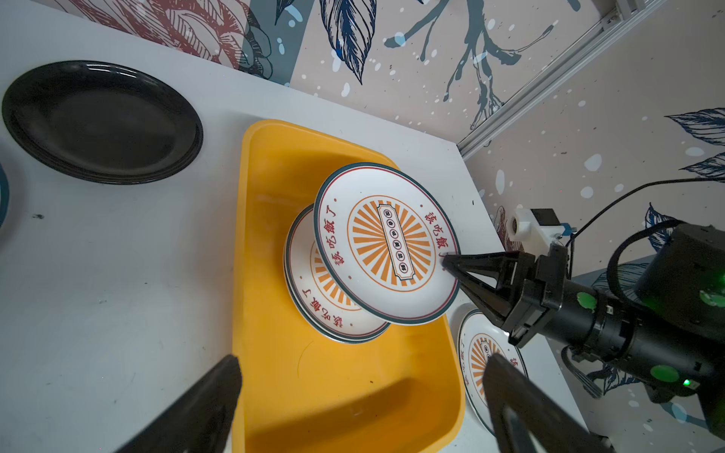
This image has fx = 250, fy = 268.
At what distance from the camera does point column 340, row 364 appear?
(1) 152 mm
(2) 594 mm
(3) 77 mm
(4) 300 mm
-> 4
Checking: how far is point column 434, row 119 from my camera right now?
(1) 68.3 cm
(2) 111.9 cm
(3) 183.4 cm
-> 1
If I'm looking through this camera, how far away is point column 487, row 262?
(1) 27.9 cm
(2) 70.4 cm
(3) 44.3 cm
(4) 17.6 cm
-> 1
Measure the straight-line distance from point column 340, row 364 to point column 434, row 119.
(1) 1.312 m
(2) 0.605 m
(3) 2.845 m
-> 2
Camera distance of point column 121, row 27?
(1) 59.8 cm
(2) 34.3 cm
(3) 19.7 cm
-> 2
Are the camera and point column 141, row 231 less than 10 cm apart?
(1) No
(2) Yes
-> 1
